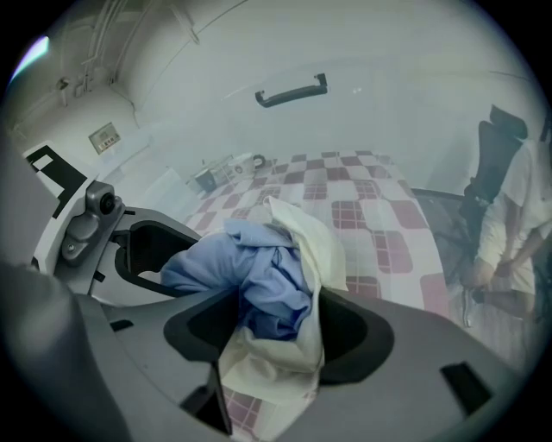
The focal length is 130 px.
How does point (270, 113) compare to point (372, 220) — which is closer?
point (372, 220)

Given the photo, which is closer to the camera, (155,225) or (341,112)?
(155,225)

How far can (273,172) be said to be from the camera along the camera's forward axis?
493mm

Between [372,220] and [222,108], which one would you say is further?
[222,108]

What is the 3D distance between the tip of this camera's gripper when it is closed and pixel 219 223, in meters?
0.311

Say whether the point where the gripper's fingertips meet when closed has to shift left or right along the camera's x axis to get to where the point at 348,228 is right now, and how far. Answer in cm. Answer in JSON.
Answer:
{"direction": "right", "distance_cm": 14.8}

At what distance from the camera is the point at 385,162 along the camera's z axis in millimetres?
334

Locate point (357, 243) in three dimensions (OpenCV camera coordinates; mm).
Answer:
(144, 36, 203)

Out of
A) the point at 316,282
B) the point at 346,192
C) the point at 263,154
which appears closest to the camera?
the point at 316,282

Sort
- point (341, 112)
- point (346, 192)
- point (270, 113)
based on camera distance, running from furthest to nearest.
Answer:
point (270, 113)
point (341, 112)
point (346, 192)

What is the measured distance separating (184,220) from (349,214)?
56.6 centimetres

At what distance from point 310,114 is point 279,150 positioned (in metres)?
0.213

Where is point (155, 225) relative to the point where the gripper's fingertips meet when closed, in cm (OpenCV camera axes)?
(-11.6, -5.1, 0.1)

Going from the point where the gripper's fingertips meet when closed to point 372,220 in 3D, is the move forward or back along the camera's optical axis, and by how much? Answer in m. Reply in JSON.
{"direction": "forward", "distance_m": 0.115}

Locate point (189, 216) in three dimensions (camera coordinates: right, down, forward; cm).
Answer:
(-34.8, -2.9, 47.6)

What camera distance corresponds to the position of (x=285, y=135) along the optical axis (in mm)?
515

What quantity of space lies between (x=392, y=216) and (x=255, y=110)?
25.59 inches

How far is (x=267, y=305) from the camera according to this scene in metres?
0.077

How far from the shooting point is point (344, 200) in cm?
27.8

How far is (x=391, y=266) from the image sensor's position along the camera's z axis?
0.516ft

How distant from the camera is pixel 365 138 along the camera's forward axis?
0.395 metres

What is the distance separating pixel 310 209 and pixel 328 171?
18.8 centimetres

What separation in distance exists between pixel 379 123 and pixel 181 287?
2.223 ft

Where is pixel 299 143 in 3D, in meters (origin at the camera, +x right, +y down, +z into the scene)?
(0.111, -0.354, 0.520)

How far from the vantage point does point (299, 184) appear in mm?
377

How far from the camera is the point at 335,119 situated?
39.3 cm

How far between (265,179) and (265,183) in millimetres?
33
